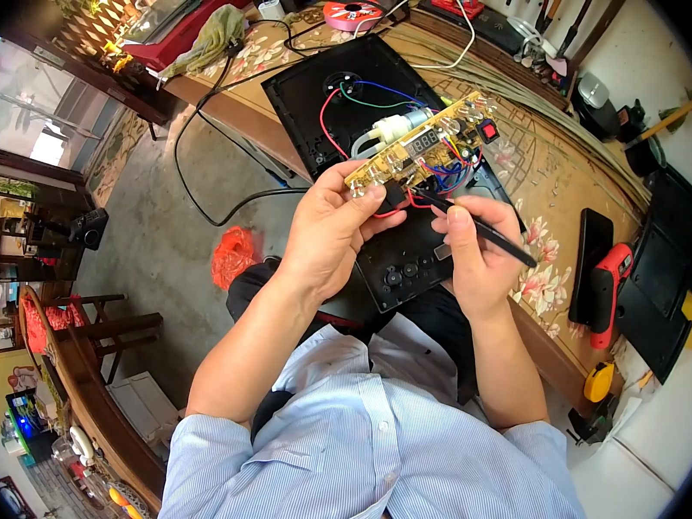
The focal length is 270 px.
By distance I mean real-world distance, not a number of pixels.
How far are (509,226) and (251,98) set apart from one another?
0.41 metres

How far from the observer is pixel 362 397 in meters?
0.27

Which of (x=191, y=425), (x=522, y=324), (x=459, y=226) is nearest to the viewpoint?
(x=459, y=226)

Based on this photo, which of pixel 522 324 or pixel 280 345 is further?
pixel 522 324

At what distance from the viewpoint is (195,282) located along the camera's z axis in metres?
1.15

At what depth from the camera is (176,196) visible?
3.972ft

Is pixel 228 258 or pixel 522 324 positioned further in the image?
pixel 228 258

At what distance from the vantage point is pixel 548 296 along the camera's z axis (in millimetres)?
281

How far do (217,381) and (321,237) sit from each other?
0.619 feet

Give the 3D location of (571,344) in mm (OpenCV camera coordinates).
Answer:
(332, 122, 269)

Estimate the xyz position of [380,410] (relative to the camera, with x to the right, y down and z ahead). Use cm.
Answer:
(4.0, 17.0, 26.4)

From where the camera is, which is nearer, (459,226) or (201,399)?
(459,226)

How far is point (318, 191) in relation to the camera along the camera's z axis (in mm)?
232

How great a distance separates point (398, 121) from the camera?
26.2 centimetres

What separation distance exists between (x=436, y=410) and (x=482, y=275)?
173mm

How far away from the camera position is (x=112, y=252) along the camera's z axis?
4.097ft

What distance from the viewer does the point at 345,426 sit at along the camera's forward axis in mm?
261

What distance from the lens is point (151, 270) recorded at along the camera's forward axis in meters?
1.21

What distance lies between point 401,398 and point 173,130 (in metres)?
1.76

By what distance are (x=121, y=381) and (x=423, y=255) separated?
1.70m

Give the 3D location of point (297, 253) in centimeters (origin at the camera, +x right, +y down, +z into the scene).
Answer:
(-4.0, -0.5, 21.8)

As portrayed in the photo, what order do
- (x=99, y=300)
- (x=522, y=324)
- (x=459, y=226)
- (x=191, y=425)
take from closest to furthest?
(x=459, y=226) → (x=191, y=425) → (x=522, y=324) → (x=99, y=300)

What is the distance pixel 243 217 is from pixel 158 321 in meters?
0.78
